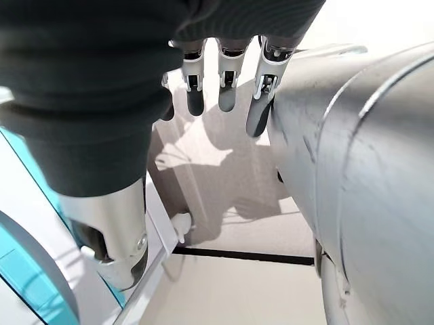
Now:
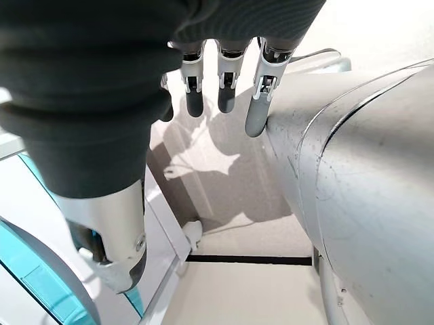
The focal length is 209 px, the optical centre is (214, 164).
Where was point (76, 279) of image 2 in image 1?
[56, 267]
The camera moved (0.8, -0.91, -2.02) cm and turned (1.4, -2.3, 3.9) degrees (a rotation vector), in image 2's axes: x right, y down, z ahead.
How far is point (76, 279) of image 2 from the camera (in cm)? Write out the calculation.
In image 1: (56, 267)
Lens distortion: small
With the camera's turn undone = (56, 267) rotated by (-1.4, 2.3, -3.9) degrees = (74, 281)
Disparity in x = 74 - 76 = -2 px, too small to triangulate
Depth by eye: about 42.1 cm
